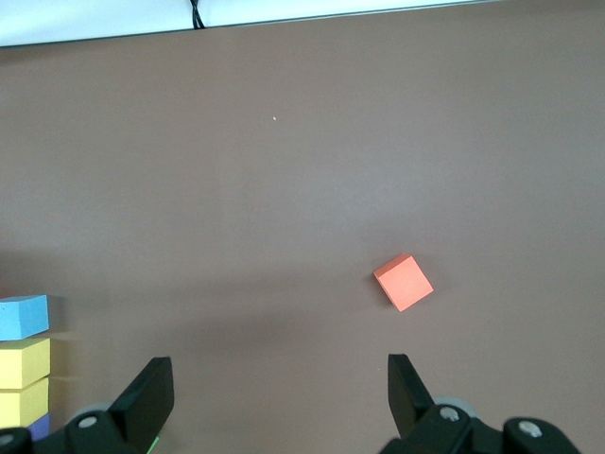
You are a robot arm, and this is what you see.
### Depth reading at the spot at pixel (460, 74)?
Somewhere near 60.0 centimeters.

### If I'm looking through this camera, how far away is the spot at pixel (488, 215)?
Somewhere near 60.0 centimeters.

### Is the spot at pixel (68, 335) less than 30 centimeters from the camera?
No.

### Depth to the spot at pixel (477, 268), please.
About 60.1 centimeters from the camera.

